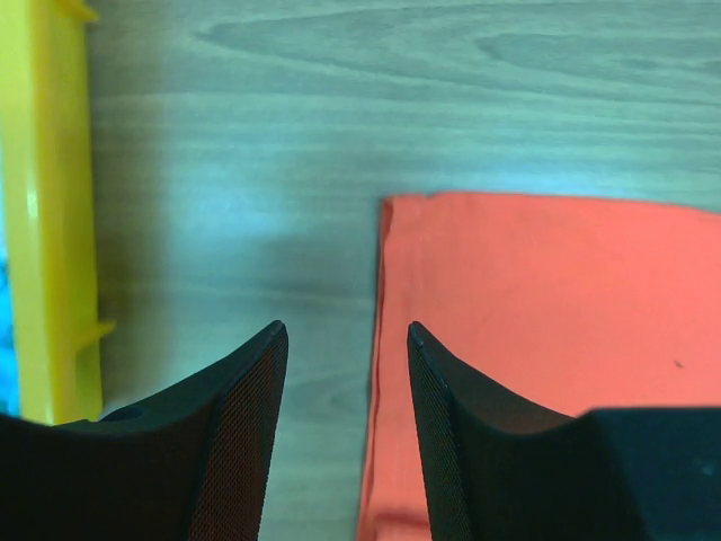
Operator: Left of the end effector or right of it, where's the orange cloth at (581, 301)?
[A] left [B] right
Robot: B
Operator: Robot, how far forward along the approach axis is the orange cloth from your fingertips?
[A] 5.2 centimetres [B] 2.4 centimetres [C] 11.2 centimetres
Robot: A
